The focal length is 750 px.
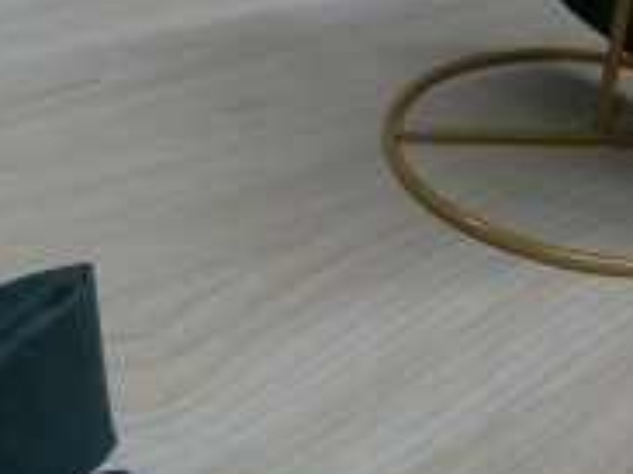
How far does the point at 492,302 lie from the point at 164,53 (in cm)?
21.4

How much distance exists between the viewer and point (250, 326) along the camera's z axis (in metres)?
0.209

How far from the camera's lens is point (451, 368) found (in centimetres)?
19.2

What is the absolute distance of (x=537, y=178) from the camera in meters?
0.262

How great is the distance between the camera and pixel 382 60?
34.5 cm

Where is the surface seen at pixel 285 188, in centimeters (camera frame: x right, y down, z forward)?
(-1.0, -1.6, 26.3)

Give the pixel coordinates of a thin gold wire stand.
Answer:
[607,153]

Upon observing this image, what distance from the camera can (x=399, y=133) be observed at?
284 millimetres

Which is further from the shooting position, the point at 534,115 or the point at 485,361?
the point at 534,115

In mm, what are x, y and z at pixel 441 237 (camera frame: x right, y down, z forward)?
(40, 0, 238)

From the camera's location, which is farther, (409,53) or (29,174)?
(409,53)

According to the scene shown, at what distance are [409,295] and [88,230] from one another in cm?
10.6

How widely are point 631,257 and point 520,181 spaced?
5.3cm

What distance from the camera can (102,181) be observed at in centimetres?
27.1

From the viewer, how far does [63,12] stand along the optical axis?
40.1cm

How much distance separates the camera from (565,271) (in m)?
0.221

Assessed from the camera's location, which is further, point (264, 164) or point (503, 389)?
point (264, 164)

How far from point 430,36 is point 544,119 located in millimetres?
94
